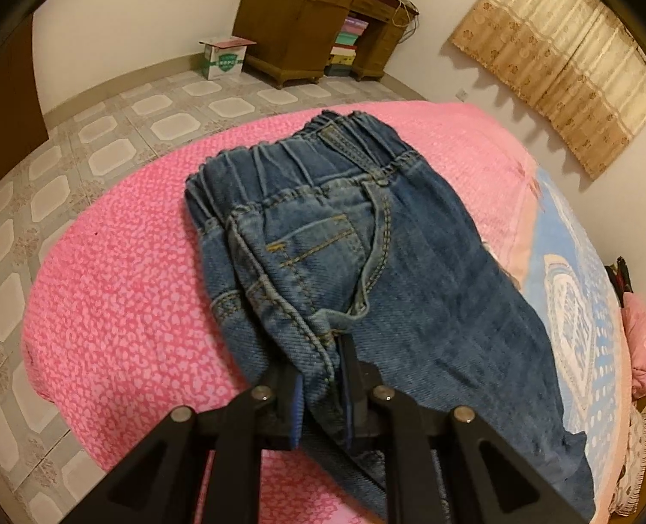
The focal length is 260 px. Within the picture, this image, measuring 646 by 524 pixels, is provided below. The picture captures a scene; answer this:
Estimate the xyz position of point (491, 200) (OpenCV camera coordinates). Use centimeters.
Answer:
(25.0, -9.5, 32.3)

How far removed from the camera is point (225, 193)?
0.419 ft

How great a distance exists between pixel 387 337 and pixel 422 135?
322 mm

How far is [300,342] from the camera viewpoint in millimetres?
98

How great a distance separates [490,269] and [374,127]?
14.8 centimetres

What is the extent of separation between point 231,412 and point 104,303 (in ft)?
0.376

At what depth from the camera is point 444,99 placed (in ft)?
5.439

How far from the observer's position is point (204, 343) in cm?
12.2

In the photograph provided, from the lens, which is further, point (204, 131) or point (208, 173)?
point (204, 131)

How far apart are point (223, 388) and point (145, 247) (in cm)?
9.9

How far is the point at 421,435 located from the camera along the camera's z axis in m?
0.054

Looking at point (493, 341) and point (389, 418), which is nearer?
point (389, 418)

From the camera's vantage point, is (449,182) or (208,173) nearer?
(208,173)

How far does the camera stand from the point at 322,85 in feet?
4.702

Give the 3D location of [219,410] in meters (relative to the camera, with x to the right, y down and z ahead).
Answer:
(-0.033, 0.047, 0.069)

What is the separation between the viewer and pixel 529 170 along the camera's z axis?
61.0cm

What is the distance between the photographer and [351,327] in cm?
12.3

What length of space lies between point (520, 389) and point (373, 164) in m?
0.211

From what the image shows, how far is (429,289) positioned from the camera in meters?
0.156

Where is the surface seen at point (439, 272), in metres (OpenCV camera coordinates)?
(0.078, 0.006, 0.163)

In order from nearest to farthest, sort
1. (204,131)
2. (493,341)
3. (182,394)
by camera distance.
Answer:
1. (182,394)
2. (493,341)
3. (204,131)

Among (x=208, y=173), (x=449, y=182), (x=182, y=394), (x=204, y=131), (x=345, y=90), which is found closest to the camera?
(x=182, y=394)
